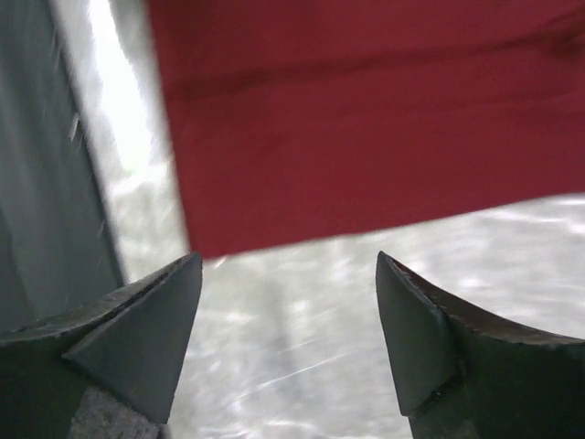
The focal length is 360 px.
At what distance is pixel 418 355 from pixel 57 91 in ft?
1.00

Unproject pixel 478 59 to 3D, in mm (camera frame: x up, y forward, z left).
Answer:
(146, 329, -165)

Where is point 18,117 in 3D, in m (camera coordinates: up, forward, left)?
(0.074, 0.263, 0.208)

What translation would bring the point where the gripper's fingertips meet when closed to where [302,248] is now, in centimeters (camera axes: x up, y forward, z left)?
(-0.8, 16.2, -0.7)

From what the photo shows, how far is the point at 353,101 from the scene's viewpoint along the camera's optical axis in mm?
310

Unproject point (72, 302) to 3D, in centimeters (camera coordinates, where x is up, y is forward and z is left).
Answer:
(-6.6, 27.7, 17.7)

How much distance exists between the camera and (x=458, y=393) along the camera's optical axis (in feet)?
0.23

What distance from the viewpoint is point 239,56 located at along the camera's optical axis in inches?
11.42

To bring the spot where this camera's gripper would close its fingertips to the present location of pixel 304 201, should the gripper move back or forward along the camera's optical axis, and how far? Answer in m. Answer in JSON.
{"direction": "forward", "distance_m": 0.159}

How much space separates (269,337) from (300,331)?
0.03 metres

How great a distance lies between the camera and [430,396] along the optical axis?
8.5 centimetres

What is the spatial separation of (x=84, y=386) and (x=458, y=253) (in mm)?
332

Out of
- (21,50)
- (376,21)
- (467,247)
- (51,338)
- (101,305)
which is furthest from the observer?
(467,247)

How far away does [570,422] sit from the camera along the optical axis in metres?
0.05

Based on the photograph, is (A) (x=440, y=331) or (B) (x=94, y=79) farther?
(B) (x=94, y=79)

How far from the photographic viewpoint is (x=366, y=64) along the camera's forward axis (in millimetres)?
309

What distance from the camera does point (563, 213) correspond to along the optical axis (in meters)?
0.36

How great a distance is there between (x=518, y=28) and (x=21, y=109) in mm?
428

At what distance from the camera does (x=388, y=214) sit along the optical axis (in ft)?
1.06

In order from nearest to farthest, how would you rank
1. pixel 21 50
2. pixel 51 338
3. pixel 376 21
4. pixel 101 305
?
pixel 51 338 → pixel 101 305 → pixel 21 50 → pixel 376 21

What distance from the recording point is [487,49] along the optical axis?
1.083 feet

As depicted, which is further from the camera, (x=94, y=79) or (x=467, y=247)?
(x=467, y=247)

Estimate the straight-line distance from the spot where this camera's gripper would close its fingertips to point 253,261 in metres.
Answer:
0.16

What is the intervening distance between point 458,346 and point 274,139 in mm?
252

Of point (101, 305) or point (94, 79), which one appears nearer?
point (101, 305)

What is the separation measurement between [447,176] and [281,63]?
0.18 metres

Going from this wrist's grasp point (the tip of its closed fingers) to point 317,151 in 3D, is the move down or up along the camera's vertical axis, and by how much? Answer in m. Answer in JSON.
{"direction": "up", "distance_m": 0.075}
